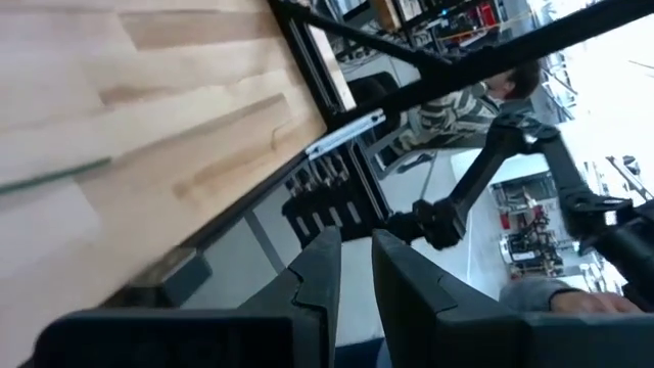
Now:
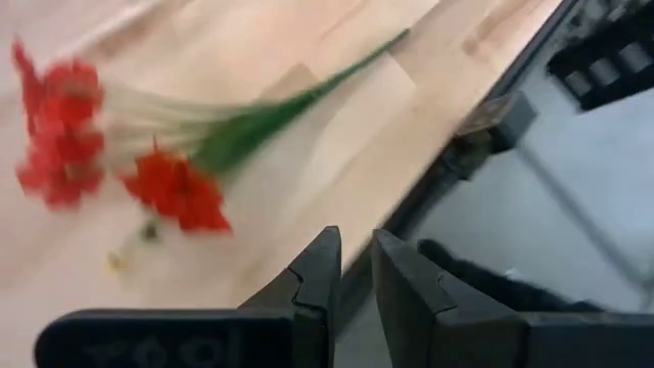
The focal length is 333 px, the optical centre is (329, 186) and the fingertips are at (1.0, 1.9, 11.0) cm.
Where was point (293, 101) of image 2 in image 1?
out of view
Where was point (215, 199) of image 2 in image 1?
out of view
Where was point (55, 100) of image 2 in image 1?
out of view
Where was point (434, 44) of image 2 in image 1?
[140, 179]
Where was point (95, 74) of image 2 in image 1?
out of view
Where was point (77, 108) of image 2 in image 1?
out of view
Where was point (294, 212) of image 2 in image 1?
out of view
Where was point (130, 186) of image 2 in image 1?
out of view
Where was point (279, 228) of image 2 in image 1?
out of view
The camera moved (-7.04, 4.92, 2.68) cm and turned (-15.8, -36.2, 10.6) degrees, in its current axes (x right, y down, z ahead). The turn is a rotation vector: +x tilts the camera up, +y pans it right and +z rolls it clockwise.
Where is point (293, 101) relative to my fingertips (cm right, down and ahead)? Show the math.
Match in image 1: out of view, so can't triangulate
Depth by eye ~ 25.3 cm
Right of the camera = (x - centre x) * depth / focal length = (293 - 329) * 25.3 / 333 = -2.7 cm
Down from the camera = (y - centre y) * depth / focal length = (101 - 186) * 25.3 / 333 = -6.5 cm
Offset = (right, down, depth) - fingertips = (-2.7, -6.5, 25.3) - (1.0, 1.9, 11.0) = (-3.7, -8.4, 14.3) cm
Would closing now pinch that exact spot? no
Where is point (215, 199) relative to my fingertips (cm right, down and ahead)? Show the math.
Match in image 1: out of view, so can't triangulate
Depth by eye ~ 18.7 cm
Right of the camera = (x - centre x) * depth / focal length = (215 - 329) * 18.7 / 333 = -6.4 cm
Down from the camera = (y - centre y) * depth / focal length = (199 - 186) * 18.7 / 333 = 0.7 cm
Offset = (right, down, depth) - fingertips = (-6.4, 0.7, 18.7) - (1.0, 1.9, 11.0) = (-7.4, -1.2, 7.7) cm
Would closing now pinch that exact spot? no
